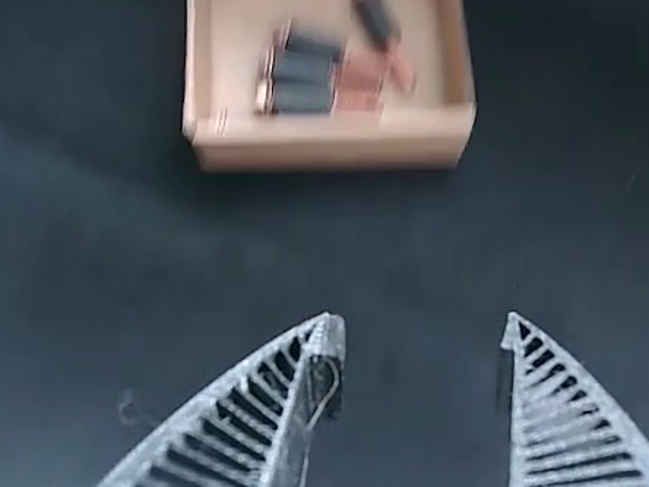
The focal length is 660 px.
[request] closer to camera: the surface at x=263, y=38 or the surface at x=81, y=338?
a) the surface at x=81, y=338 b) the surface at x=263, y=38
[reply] a)
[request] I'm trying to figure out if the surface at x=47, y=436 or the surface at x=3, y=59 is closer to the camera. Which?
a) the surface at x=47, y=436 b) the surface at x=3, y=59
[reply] a)
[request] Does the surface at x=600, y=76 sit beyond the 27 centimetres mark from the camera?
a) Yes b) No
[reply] a)
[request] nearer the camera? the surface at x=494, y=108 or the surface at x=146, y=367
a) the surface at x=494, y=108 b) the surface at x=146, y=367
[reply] b)
